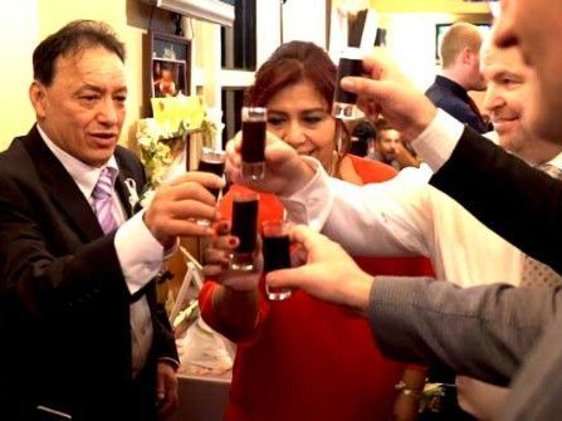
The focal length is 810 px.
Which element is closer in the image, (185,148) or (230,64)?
(185,148)

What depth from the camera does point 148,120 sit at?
12.0ft

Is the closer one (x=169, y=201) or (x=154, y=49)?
(x=169, y=201)

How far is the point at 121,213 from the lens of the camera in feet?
7.60

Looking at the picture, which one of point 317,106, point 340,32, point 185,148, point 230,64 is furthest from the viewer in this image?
point 340,32

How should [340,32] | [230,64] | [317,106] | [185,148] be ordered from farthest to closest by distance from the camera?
[340,32] → [230,64] → [185,148] → [317,106]

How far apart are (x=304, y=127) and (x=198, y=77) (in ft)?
8.72

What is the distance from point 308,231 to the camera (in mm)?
1670

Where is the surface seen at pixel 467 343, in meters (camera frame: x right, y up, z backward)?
(0.30, -0.21, -1.27)

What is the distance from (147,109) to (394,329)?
2719 mm

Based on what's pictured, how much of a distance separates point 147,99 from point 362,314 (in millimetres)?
2535

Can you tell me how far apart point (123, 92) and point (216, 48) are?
2.75 meters

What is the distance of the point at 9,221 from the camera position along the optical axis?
6.23 feet

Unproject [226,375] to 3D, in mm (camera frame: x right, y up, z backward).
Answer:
(-208, -634, -3108)

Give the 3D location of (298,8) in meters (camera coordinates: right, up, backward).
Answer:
(0.17, 1.97, -7.84)

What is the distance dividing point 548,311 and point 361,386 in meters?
0.70

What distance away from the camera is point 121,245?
1693mm

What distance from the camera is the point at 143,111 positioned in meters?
3.79

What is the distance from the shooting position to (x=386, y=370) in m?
1.88

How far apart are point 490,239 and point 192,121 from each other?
2754mm

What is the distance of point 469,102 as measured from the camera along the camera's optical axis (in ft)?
14.3

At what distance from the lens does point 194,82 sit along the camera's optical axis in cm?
452
